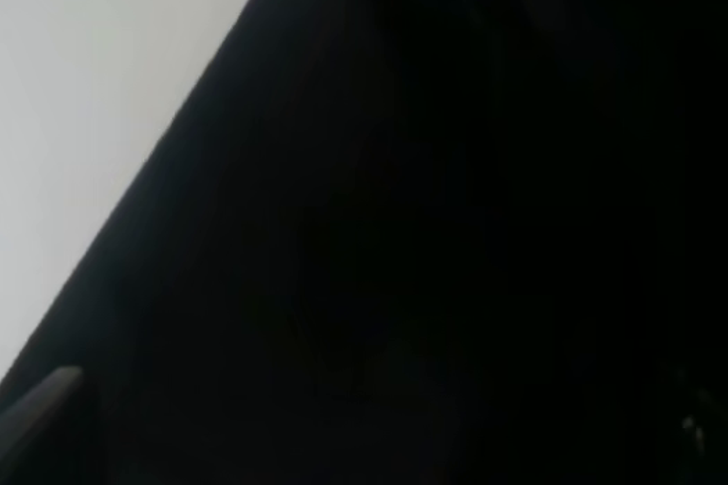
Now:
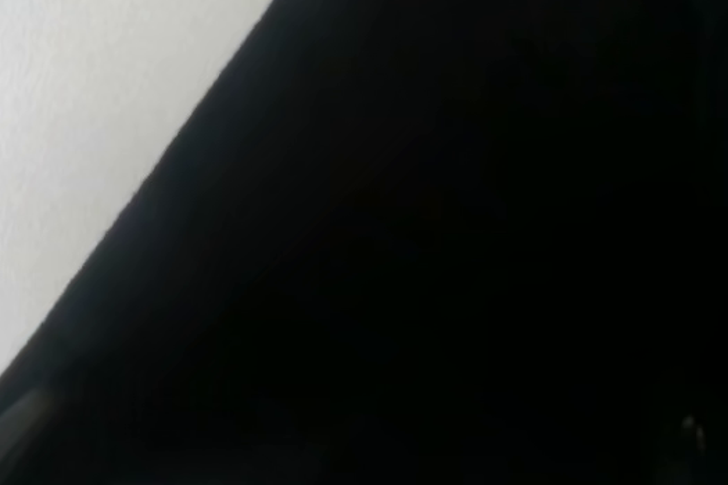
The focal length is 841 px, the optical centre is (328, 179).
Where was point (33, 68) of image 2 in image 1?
[39, 207]
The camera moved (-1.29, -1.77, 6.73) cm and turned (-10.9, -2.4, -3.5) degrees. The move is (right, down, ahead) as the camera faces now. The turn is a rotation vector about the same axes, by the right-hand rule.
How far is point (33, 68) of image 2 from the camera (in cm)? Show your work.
Same point in image 1: (39, 207)
Lens distortion: small
With the camera's turn undone = (39, 207) rotated by (10.9, 2.4, 3.5) degrees = (78, 30)
Disparity in x = 78 − 33 = 45 px
Pixels from centre = 78 − 328 = -250 px
Depth = (focal length × move right − pixels from centre × move ahead) ÷ disparity = (841 × (-1.29) − (-250) × 6.73) ÷ 45 = (-1084.89 − (-1682.5)) ÷ 45 = 597.61 ÷ 45 = 13.3 cm
